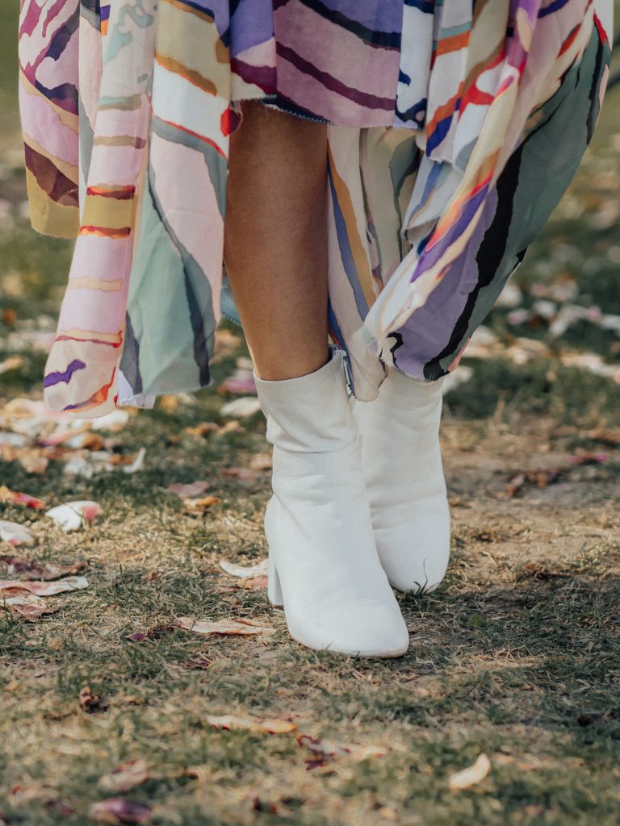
Taking depth into account, the dried leaf at (224, 627) and the white leather boot at (323, 520) are 0.4 ft apart.
Along the camera's viewing axis, the dried leaf at (224, 627) is 4.0 ft out.
The distance from point (190, 287) to point (247, 47) is 0.6 ft.
Judging by eye, the white leather boot at (323, 520) is 4.0 ft from the camera.
Seen from the camera, point (247, 47) lies at a depth of 3.5 ft.
Given point (462, 500) and point (190, 287), the farther one from the lens is point (462, 500).
The estimated depth of point (119, 476) from the camera is 5.2 ft.
